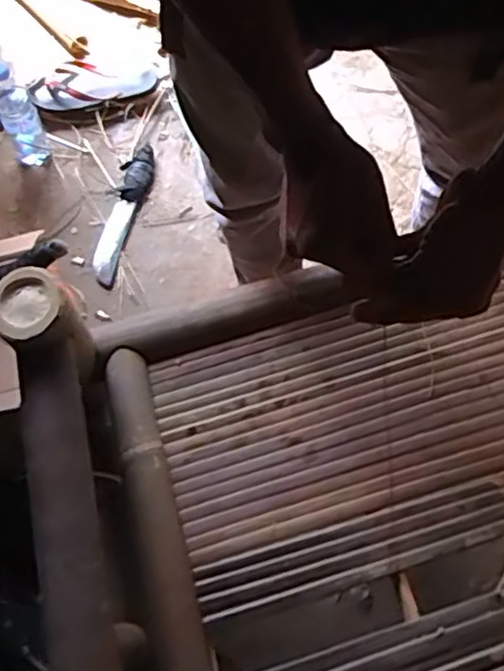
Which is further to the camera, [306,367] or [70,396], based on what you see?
[306,367]

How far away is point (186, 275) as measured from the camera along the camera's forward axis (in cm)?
120.3

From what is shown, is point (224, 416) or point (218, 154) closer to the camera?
point (218, 154)

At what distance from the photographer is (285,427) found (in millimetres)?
774

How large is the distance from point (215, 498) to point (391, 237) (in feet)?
1.278

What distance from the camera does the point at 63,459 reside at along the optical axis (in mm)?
619

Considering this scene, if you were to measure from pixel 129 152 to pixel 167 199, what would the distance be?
143 mm

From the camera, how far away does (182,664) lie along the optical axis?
0.706 m

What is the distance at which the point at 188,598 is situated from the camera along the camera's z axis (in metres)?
0.720

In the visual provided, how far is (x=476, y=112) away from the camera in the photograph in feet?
2.097

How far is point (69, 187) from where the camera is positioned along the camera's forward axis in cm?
125.9

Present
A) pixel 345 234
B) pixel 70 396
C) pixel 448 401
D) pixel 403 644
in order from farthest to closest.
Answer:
pixel 448 401
pixel 403 644
pixel 70 396
pixel 345 234

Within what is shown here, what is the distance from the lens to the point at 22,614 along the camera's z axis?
984 mm

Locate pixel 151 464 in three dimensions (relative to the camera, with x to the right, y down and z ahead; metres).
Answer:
(-0.108, 0.128, 0.752)

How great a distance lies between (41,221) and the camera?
4.006 ft

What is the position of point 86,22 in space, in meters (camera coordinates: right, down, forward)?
(-0.369, -0.695, 1.391)

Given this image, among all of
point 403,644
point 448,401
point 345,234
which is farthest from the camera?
point 448,401

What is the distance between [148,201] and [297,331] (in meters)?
0.553

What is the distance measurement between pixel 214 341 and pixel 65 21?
984mm

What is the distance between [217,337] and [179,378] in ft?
0.210

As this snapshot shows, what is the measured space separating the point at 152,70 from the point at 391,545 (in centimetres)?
105.0

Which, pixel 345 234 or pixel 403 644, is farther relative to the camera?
pixel 403 644

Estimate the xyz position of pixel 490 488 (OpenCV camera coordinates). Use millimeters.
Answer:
(244, 148, 747)
